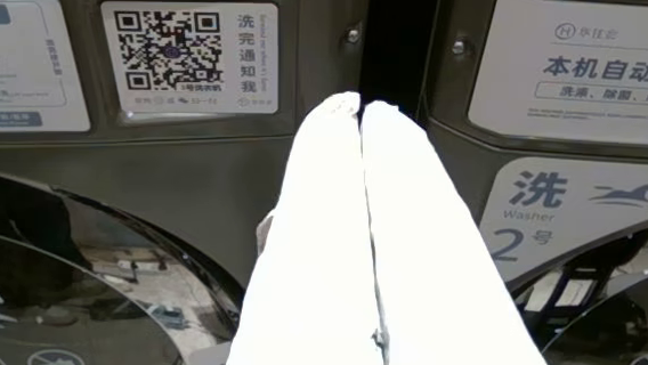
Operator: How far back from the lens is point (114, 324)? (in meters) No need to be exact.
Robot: about 0.66 m
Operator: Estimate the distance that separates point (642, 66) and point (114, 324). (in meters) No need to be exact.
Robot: about 0.47 m
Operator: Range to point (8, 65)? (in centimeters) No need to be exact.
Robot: about 43 cm
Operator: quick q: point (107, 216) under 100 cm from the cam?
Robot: yep
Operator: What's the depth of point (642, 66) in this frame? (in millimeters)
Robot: about 446 mm
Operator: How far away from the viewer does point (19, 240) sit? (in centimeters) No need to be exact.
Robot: about 56 cm
